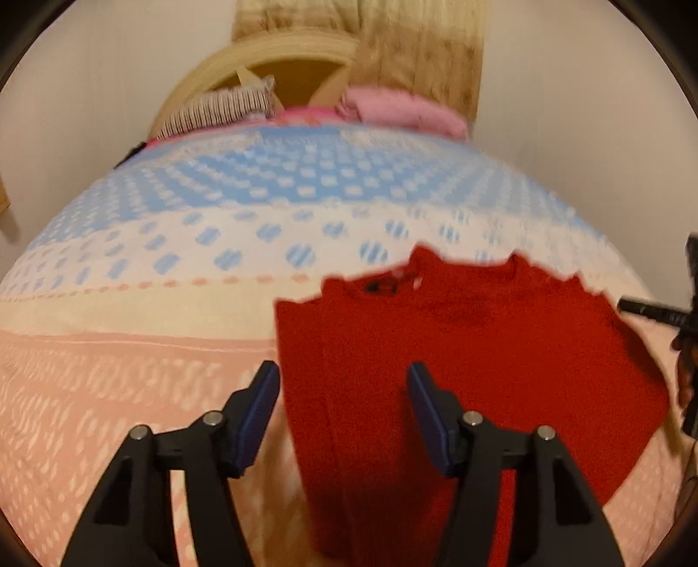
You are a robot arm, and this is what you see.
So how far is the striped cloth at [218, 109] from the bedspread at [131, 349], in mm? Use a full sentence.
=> From the striped cloth at [218, 109] to the bedspread at [131, 349] it is 1295 mm.
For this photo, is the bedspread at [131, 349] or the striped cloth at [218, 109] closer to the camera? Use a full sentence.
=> Depth-wise, of the bedspread at [131, 349] and the striped cloth at [218, 109], the nearer is the bedspread.
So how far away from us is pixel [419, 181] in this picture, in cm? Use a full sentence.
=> In camera coordinates, pixel [419, 181] has a depth of 46.2 cm.
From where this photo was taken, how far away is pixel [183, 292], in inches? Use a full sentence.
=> The estimated depth of pixel [183, 292] from the camera is 8.6 in.
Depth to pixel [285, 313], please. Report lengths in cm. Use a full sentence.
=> Along the camera's viewing axis, pixel [285, 313] is 18.6 cm out.
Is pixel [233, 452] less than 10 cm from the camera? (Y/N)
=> Y
